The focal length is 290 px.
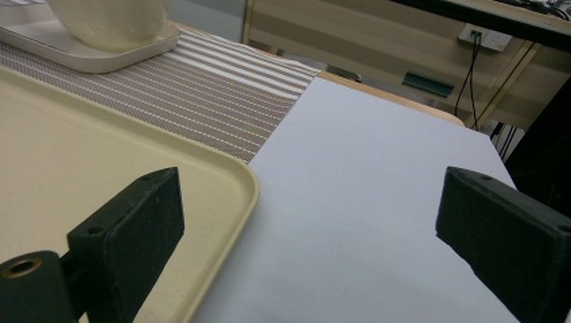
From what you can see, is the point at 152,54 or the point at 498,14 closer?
the point at 152,54

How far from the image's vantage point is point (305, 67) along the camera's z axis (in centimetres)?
41.5

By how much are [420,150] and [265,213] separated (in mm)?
191

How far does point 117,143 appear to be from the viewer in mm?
201

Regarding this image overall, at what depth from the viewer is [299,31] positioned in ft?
4.479

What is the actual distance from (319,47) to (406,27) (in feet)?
1.242

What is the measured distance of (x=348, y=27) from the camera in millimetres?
1287

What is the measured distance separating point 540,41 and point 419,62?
0.456 metres

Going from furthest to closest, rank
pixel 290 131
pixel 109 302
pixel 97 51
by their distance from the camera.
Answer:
pixel 97 51
pixel 290 131
pixel 109 302

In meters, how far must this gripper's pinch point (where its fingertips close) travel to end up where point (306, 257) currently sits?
0.071

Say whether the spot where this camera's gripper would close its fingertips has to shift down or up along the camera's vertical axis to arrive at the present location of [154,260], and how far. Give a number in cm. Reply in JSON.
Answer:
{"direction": "down", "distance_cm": 2.1}

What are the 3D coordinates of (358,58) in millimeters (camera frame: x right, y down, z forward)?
(341, -473, 1347)

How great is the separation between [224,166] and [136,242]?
0.128 m

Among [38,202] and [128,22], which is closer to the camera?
[38,202]

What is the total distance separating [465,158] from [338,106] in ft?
0.466

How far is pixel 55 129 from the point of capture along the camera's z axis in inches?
7.76

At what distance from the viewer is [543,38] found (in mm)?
852

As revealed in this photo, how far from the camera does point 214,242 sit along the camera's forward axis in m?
0.156

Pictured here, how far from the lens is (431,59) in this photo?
125.0cm

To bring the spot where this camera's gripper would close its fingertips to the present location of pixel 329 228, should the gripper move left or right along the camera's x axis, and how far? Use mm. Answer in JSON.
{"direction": "right", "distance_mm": 19}

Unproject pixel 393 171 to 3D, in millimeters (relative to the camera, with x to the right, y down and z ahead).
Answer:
(94, 9, 253)

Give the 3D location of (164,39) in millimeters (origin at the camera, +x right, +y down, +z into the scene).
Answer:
(-136, -138, 331)

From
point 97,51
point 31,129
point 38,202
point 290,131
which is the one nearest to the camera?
point 38,202

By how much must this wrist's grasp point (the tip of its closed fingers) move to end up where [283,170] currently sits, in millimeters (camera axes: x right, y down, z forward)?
(-10, 0, 110)

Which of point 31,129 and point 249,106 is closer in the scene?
point 31,129

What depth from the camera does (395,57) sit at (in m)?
1.292

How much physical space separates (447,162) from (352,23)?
1.163 meters
